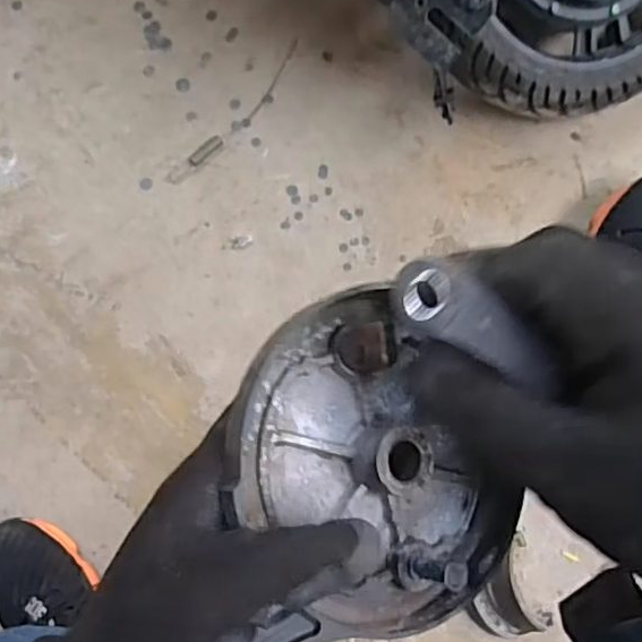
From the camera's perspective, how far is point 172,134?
788 mm

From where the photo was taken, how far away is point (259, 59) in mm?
822

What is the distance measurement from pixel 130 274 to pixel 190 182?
4.80 inches

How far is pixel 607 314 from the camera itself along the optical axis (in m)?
0.209

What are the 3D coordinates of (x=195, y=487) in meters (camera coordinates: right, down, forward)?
(-0.044, 0.058, 0.220)

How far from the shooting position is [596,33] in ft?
2.609

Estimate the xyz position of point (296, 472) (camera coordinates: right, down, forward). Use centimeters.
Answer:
(-1.1, 5.7, 24.1)

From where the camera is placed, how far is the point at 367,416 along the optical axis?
10.21 inches

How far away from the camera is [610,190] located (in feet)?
2.608

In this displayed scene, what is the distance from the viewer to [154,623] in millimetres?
182

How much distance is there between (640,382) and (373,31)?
71.0cm

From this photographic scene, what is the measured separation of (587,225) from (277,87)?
0.363 metres

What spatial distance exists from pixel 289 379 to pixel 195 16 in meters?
0.704

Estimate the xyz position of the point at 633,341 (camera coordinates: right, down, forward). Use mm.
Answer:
(85, 9, 207)

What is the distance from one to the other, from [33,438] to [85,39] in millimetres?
460

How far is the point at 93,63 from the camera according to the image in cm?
80.4

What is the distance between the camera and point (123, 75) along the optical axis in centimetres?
80.2
